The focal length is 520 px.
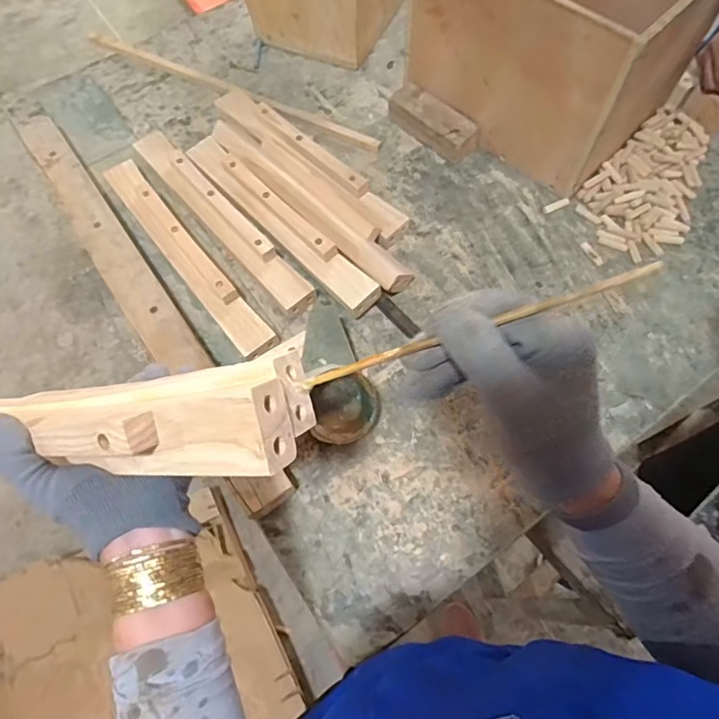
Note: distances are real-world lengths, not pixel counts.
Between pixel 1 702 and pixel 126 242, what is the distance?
1.07 m

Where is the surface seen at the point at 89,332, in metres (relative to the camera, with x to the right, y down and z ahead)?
(-0.837, -0.083, 1.603)

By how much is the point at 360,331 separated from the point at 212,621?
41.7cm

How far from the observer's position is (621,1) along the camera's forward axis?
780 mm

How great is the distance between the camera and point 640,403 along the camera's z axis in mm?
621

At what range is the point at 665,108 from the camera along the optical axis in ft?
2.61

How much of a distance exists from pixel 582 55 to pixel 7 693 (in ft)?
5.05

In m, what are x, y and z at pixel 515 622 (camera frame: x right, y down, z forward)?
(0.367, 0.617, 1.214)

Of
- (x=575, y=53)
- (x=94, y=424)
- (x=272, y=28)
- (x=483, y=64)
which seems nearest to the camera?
(x=94, y=424)

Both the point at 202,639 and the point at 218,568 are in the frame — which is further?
the point at 218,568

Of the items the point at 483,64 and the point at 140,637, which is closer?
the point at 140,637

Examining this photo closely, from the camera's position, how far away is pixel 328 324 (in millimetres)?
604

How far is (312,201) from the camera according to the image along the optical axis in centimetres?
70.4

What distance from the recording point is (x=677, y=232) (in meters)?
0.71

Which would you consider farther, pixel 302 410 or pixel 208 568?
pixel 208 568

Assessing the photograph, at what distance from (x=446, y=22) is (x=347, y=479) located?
0.61 m

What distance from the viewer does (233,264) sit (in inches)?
28.19

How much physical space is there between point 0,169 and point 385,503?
2.11 meters

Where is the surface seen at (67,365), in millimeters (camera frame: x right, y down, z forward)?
(-881, 18, 1564)

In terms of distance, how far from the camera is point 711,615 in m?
0.28

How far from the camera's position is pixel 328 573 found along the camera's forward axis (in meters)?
0.55

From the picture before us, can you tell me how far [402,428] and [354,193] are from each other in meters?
0.34

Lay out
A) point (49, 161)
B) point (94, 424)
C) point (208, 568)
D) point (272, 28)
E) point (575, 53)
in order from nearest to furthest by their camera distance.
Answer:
1. point (94, 424)
2. point (575, 53)
3. point (49, 161)
4. point (272, 28)
5. point (208, 568)
